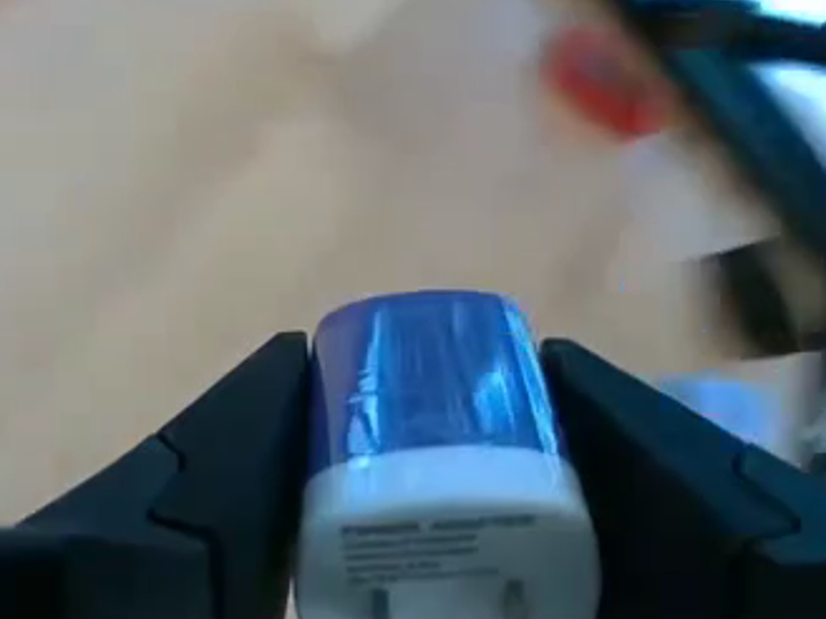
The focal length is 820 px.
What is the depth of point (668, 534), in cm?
6.9
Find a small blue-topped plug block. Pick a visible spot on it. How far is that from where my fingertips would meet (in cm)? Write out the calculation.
Where the fingertips would meet: pixel (420, 373), depth ≈ 11.0 cm
Small blue-topped plug block: pixel (431, 446), depth ≈ 7.9 cm
Forward = object depth - fingertip depth = 7.9 - 11.0 = -3.1 cm
Right of the fingertips ≈ -0.2 cm
Down from the fingertips ≈ 0.2 cm
Straight-line distance = sqrt(forward^2 + right^2 + down^2) = sqrt((-3.1)^2 + (-0.2)^2 + 0.2^2) = 3.1 cm
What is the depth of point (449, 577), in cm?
7.8
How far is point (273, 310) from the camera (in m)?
0.287
